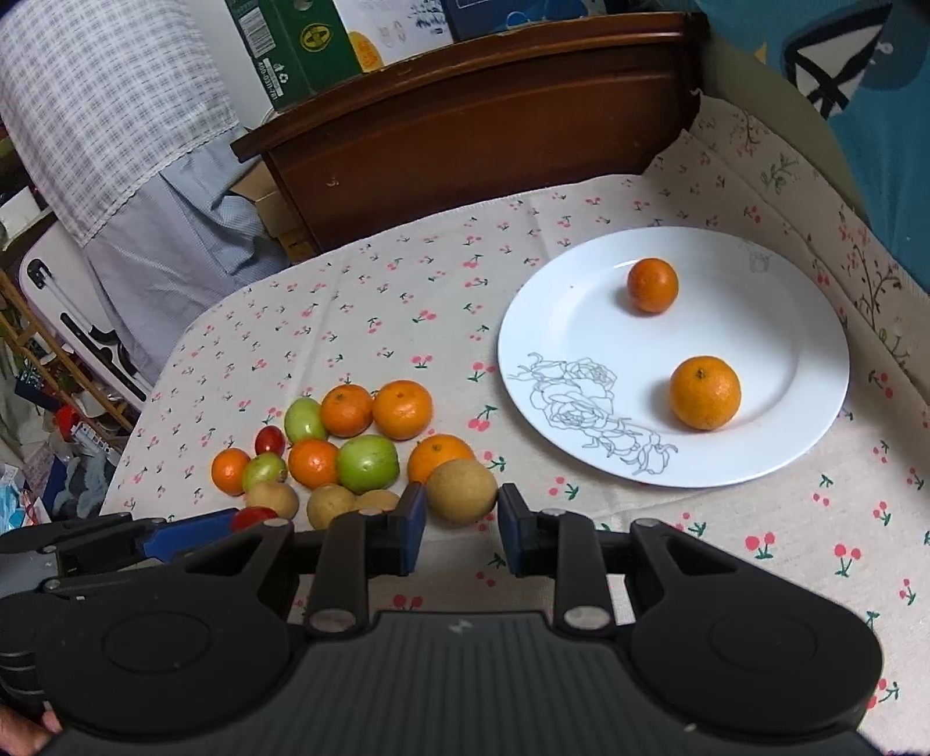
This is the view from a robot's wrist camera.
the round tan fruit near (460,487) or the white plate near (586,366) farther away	the white plate
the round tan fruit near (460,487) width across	2.3 cm
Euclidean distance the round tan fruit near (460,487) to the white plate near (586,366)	11.6 cm
